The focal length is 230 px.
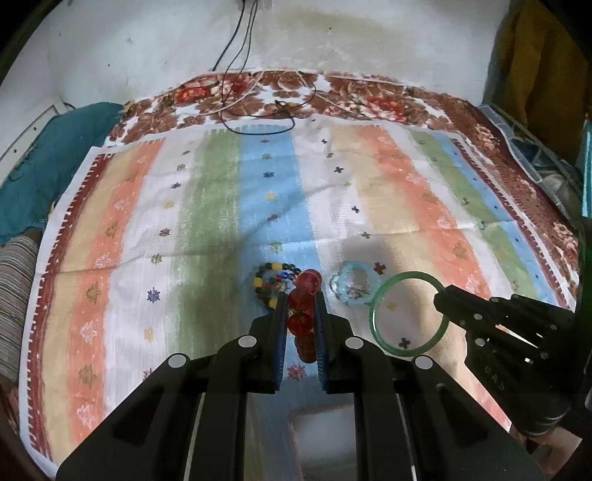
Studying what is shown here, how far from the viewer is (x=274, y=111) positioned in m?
0.599

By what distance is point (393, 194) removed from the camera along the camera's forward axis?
423mm

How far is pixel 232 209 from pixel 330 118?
1.420ft

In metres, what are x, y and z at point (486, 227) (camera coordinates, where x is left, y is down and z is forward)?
(-0.444, -0.039, 0.405)

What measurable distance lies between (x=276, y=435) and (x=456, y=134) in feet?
3.414

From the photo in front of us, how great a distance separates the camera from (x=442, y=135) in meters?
0.641

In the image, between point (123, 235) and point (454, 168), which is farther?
point (454, 168)

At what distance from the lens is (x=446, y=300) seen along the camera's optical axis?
0.152 m

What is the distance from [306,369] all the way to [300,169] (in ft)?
1.194

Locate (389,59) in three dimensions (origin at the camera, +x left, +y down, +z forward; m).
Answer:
(-0.371, -0.766, 0.656)

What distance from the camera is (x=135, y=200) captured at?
1.221 ft

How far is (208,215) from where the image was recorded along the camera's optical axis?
362 millimetres

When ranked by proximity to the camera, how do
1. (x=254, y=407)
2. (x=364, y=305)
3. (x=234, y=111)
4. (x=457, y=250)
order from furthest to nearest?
(x=234, y=111) → (x=457, y=250) → (x=364, y=305) → (x=254, y=407)

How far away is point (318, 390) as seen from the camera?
0.737ft

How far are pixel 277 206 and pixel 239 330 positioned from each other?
0.700ft

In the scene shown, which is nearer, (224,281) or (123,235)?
(224,281)

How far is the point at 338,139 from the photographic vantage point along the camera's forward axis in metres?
0.523

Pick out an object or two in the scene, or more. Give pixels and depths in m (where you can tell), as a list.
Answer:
- pale blue translucent bangle (353,289)
- green bangle (409,315)
- striped cloth (207,229): 0.345 m
- multicoloured bead bracelet (272,283)
- floral bedspread (370,98): 0.667 m
